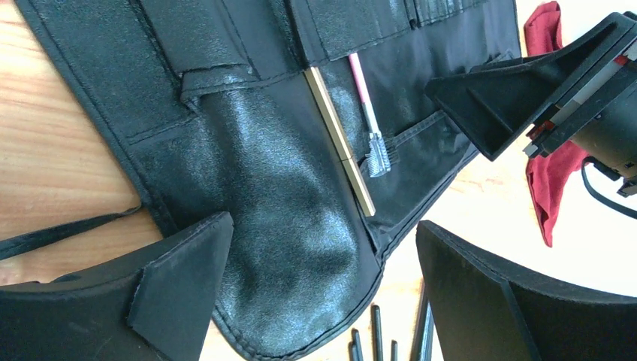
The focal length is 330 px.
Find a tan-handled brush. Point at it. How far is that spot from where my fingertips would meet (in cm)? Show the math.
Where the fingertips would meet: at (322, 224), depth ≈ 14.9 cm
Tan-handled brush: at (312, 73), depth ≈ 17.8 cm
Ahead = object depth - fingertip depth = 17.8 - 14.9 = 2.9 cm
Right of the fingertips ≈ -0.6 cm
Down from the fingertips ≈ -7.9 cm
Distance = sqrt(ahead^2 + right^2 + down^2) = sqrt(2.9^2 + (-0.6)^2 + (-7.9)^2) = 8.4 cm
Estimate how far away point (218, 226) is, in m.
0.13
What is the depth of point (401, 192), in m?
0.24
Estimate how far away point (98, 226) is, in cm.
12.0
